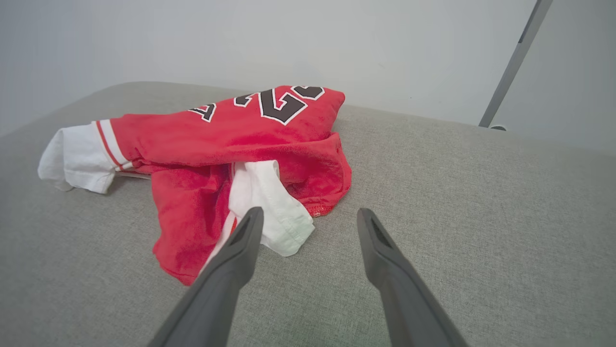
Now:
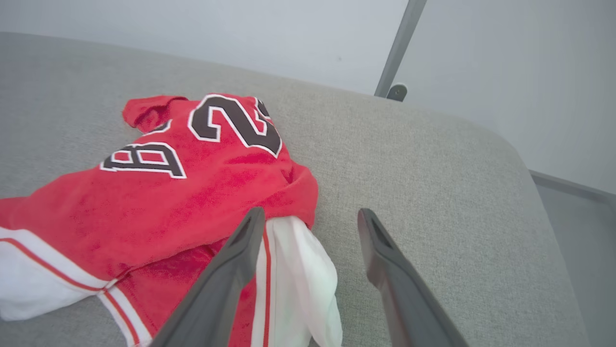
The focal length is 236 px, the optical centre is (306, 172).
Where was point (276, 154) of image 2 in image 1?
moved
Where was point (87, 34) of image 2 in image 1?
[213, 85]
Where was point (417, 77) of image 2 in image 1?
[521, 115]
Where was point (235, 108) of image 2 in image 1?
moved
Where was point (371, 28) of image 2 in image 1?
[476, 68]
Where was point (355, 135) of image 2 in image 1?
[495, 155]
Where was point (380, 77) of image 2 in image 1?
[482, 118]
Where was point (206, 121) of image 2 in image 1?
moved
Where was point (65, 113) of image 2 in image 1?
hidden
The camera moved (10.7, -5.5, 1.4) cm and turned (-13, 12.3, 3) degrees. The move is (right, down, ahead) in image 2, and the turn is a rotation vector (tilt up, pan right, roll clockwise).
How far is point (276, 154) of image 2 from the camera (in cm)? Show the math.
Same point in image 1: it moved, so can't triangulate
Depth by eye ≈ 21.0 cm
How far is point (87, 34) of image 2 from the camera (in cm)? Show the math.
Same point in image 1: (213, 85)
Lens distortion: too large to triangulate
Depth by eye ≈ 59.0 cm
